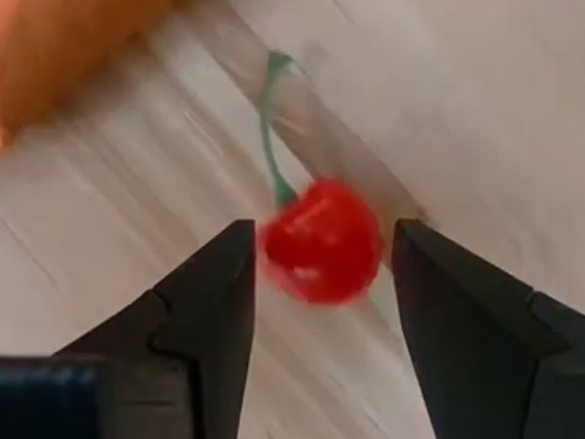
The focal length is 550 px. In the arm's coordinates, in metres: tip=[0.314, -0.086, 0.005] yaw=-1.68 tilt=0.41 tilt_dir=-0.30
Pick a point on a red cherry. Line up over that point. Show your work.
Red cherry: pixel (320, 242)
Where the gripper would land: (333, 247)
Offset right in the image: about -0.002 m
Offset up in the image: about 0.001 m
Image right, in the arm's axes = (cos(yaw), sin(yaw)) = (cos(-1.68), sin(-1.68)) = (-0.109, -0.994)
Image up, in the arm's axes = (-sin(yaw), cos(yaw)) = (0.994, -0.109)
Move = offset right * image right + offset up * image up = -0.002 * (-0.109, -0.994) + 0.001 * (0.994, -0.109) = (0.001, 0.002) m
Target = tip + move = (0.314, -0.086) + (0.001, 0.002) = (0.315, -0.084) m
Length of the move = sqrt(0.001^2 + 0.002^2) = 0.002 m
Already lined up (within 0.02 m)? 0.002 < 0.02, so yes
